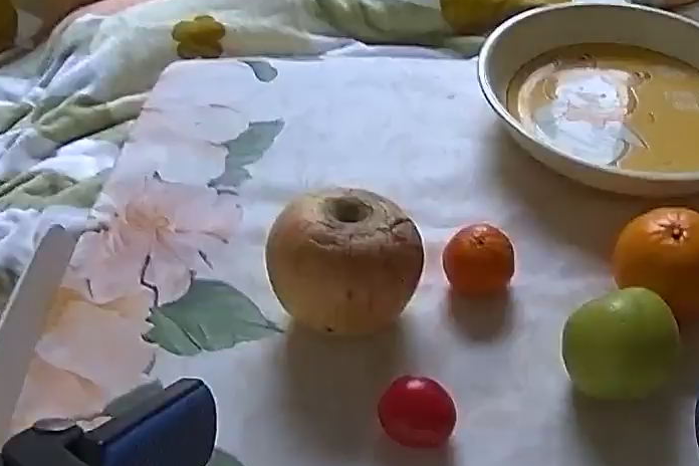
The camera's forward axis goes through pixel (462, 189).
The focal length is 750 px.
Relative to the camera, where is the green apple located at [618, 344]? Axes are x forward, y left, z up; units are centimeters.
[30.6, -6.9, -5.5]
